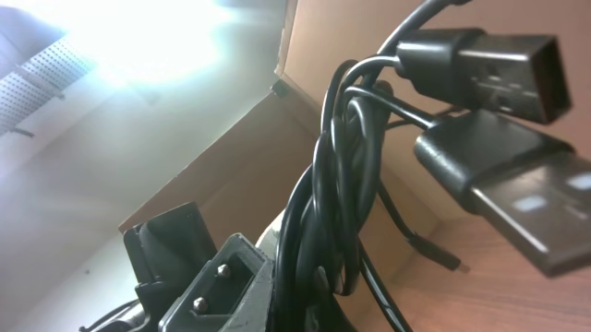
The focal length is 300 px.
Pixel (14, 137) or pixel (294, 36): which one is farther away from the camera?
pixel (14, 137)
Range to pixel (163, 254)?
25.0 centimeters
What depth would a depth sensor at the camera report for pixel (21, 28)?
143.9 centimeters
